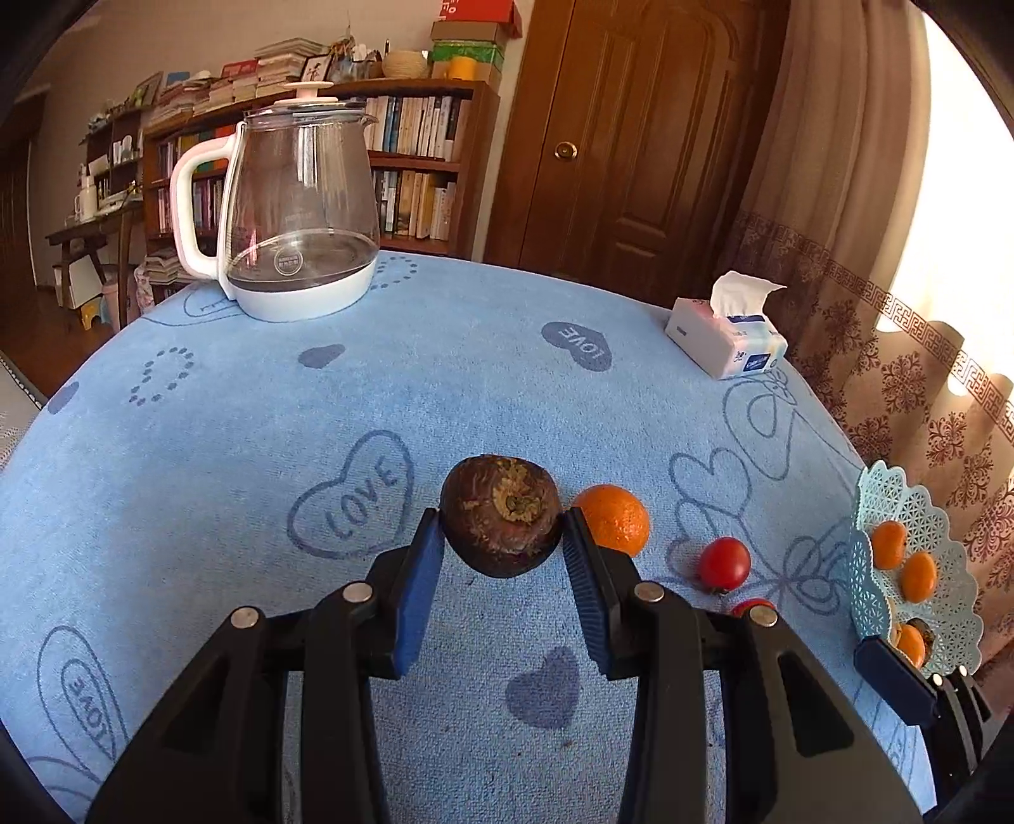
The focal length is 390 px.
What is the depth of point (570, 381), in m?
0.288
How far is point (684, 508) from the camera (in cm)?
21.3
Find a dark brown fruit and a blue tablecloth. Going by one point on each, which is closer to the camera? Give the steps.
Dark brown fruit: pixel (500, 523), depth ≈ 11.2 cm
Blue tablecloth: pixel (253, 444), depth ≈ 18.7 cm
Compare the depths: 11.2 < 18.7
Closer to the camera: dark brown fruit
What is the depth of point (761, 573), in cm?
18.2
